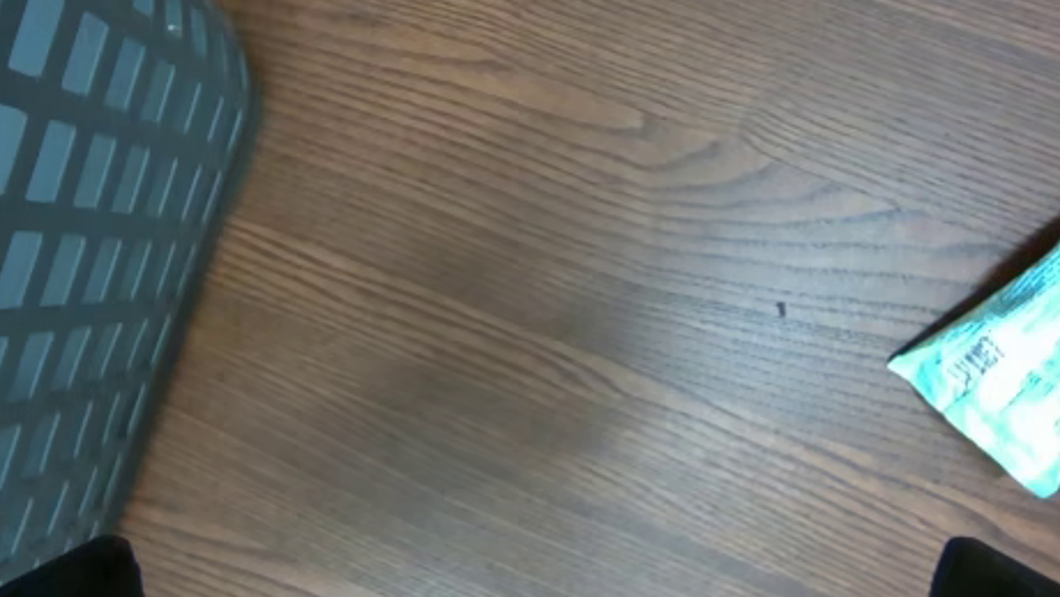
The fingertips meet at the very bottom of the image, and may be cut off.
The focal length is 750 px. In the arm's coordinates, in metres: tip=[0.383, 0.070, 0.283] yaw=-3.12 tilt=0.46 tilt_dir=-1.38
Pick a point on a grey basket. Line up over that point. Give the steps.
Grey basket: at (19, 95)
Where the gripper would land: (567, 378)
Error right in the picture ≈ -0.158 m
Error up in the picture ≈ 0.096 m
Picture right, in the arm's axes = (cos(yaw), sin(yaw)) = (cos(-3.12), sin(-3.12)) = (-1.000, -0.022)
Picture up, in the arm's axes = (-sin(yaw), cos(yaw)) = (0.022, -1.000)
Move = error right × picture right + error up × picture up = -0.158 × (-1.000, -0.022) + 0.096 × (0.022, -1.000) = (0.160, -0.093) m
Target = tip + move = (0.383, 0.070) + (0.160, -0.093) = (0.543, -0.023) m
Distance to move = √(0.160² + (-0.093)²) = 0.185 m
Lined up before the move (within 0.02 m)? 0.185 ≥ 0.02, so no
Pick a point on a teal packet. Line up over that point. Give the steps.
Teal packet: at (1017, 369)
Where the gripper would land: (567, 378)
Error right in the picture ≈ 0.205 m
Error up in the picture ≈ 0.009 m
Picture right, in the arm's axes = (cos(yaw), sin(yaw)) = (cos(-3.12), sin(-3.12)) = (-1.000, -0.022)
Picture up, in the arm's axes = (-sin(yaw), cos(yaw)) = (0.022, -1.000)
Move = error right × picture right + error up × picture up = 0.205 × (-1.000, -0.022) + 0.009 × (0.022, -1.000) = (-0.205, -0.014) m
Target = tip + move = (0.383, 0.070) + (-0.205, -0.014) = (0.178, 0.056) m
Distance to move = √((-0.205)² + (-0.014)²) = 0.205 m
Lined up before the move (within 0.02 m)? 0.205 ≥ 0.02, so no
